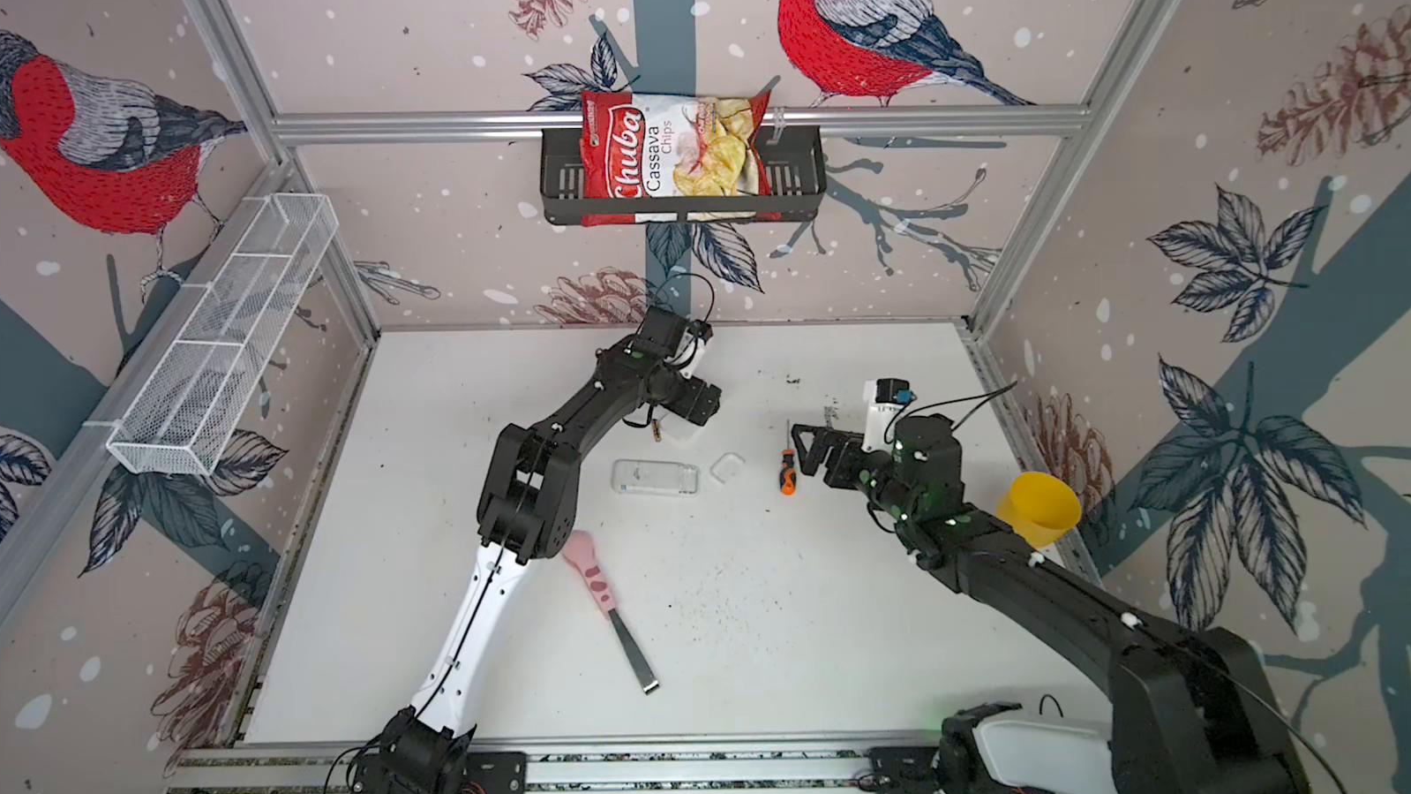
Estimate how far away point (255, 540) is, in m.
0.93
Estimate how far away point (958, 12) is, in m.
0.86
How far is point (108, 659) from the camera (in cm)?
66.9
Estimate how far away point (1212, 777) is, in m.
0.41
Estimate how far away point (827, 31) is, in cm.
88.8
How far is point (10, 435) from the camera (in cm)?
58.0
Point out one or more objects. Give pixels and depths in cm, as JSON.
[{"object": "white remote grey buttons", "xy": [630, 477], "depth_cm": 100.6}, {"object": "white wire mesh shelf", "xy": [221, 328], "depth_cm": 80.3}, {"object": "red cassava chips bag", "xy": [644, 156], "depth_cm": 88.7}]
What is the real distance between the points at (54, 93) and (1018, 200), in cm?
128.5
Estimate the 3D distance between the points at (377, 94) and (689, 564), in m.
0.82
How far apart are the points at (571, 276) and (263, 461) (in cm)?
58.8
